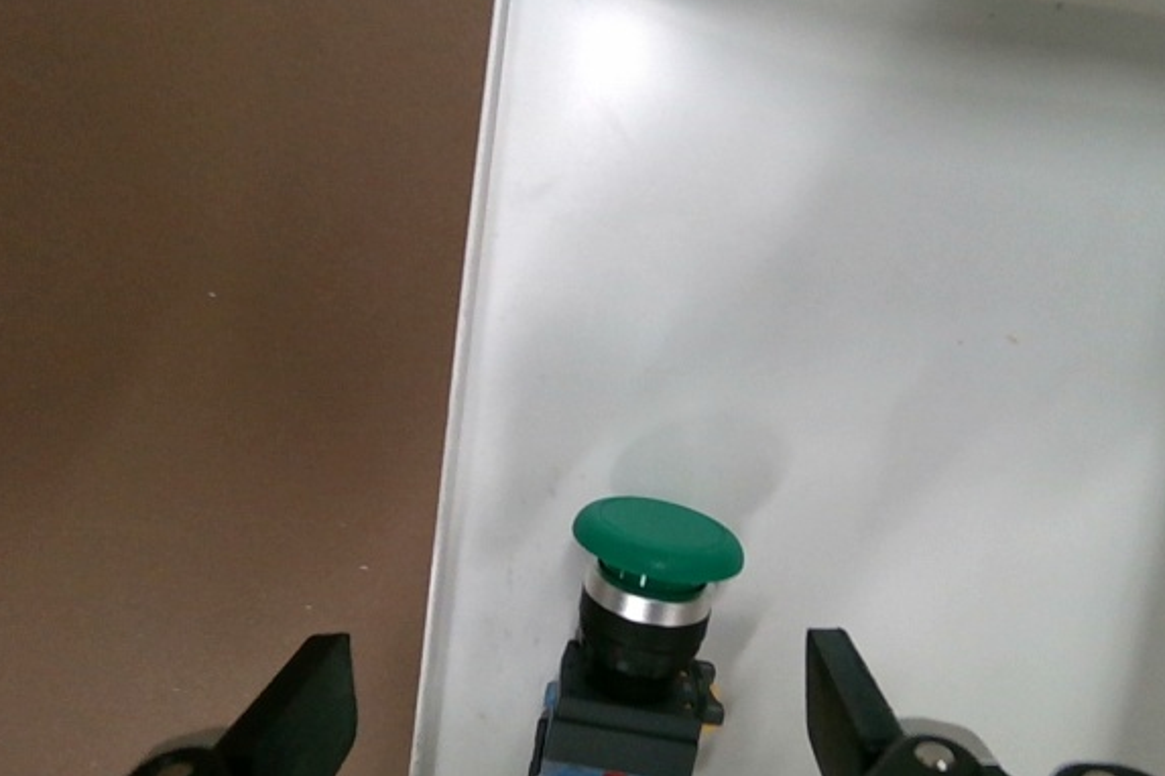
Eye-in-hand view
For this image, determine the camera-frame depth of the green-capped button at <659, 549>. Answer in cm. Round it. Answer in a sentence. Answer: The range from the camera to the green-capped button at <659, 549> is 17cm.
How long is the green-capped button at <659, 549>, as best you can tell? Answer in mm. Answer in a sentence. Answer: The length of the green-capped button at <659, 549> is about 37mm.
